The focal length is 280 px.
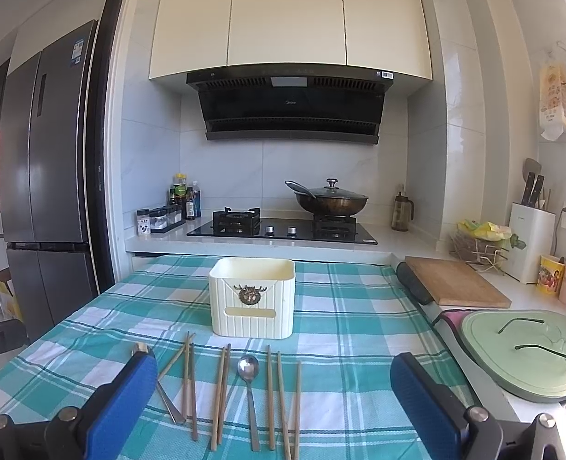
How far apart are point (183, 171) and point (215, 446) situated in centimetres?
148.6

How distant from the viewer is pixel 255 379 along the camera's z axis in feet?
1.298

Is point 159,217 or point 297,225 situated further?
point 297,225

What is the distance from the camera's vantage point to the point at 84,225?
964 millimetres

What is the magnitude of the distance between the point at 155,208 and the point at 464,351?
1318mm

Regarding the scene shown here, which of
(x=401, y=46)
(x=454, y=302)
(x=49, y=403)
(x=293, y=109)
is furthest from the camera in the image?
(x=293, y=109)

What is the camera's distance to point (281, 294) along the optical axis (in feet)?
1.617

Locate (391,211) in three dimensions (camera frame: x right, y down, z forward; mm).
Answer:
(592, -113, 1477)

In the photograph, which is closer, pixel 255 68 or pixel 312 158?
pixel 255 68

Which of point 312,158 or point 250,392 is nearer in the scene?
point 250,392

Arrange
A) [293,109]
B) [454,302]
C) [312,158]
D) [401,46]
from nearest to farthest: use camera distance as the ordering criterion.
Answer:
[454,302] < [401,46] < [293,109] < [312,158]

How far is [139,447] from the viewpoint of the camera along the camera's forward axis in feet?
0.770

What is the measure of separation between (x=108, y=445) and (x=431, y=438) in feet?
0.343

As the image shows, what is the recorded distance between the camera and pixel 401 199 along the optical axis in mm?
1319

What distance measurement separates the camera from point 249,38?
1012 millimetres

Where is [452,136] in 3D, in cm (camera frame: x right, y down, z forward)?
(64.9, -38.5, 91.3)

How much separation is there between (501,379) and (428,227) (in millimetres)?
926

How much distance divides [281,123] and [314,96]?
21.5 cm

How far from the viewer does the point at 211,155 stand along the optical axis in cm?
150.5

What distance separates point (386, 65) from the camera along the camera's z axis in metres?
0.989

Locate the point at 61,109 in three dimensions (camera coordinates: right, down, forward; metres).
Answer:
(-0.954, -0.578, 0.878)

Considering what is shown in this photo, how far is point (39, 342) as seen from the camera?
396 millimetres

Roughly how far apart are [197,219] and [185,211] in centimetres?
8.1
